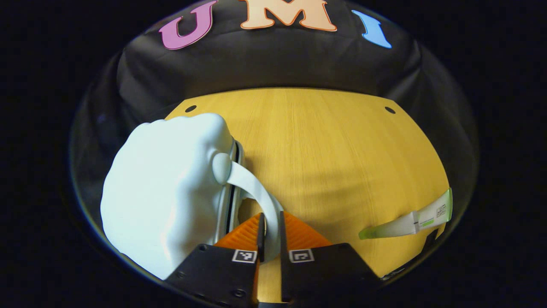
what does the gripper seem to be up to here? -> it looks like it's reaching for or grasping the handle of the pale case.
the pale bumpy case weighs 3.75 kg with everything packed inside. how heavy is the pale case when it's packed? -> it weighs 3.75 kg when packed.
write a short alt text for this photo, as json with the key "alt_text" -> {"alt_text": "fisheye view from a gripper with orange fingers over a wooden surface, with a pale bumpy case and colourful letters on dark fabric"}
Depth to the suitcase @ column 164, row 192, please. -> 9.6 cm
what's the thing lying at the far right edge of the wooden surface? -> a white and green tube
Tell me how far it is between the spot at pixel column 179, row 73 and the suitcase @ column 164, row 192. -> 64.8 cm
